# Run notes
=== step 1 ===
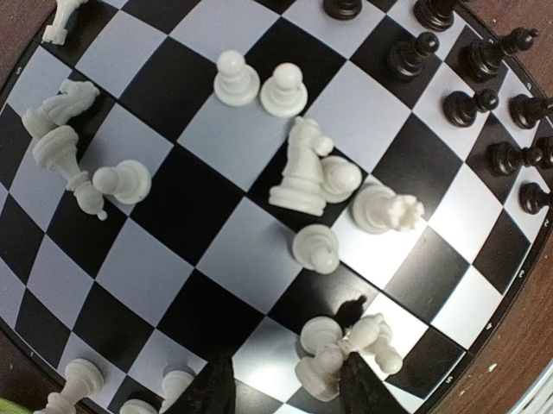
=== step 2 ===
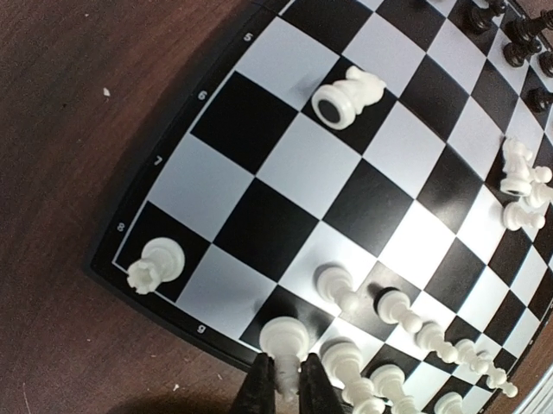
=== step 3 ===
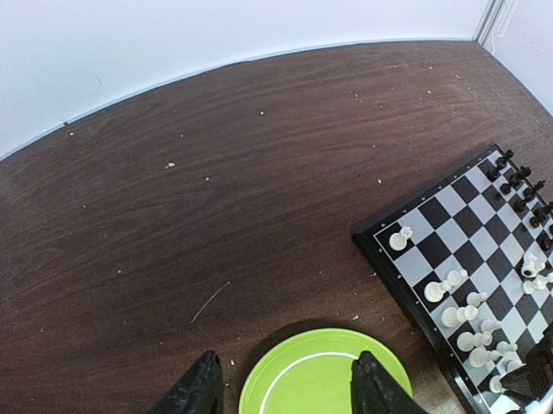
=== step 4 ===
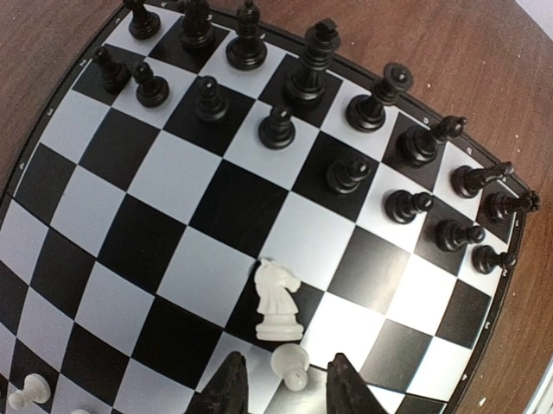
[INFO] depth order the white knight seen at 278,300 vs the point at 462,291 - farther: The point at 462,291.
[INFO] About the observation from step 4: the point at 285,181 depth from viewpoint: 121mm.
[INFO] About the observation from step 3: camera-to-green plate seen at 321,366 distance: 230mm.
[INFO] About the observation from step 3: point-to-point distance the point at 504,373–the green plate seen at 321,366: 195mm.
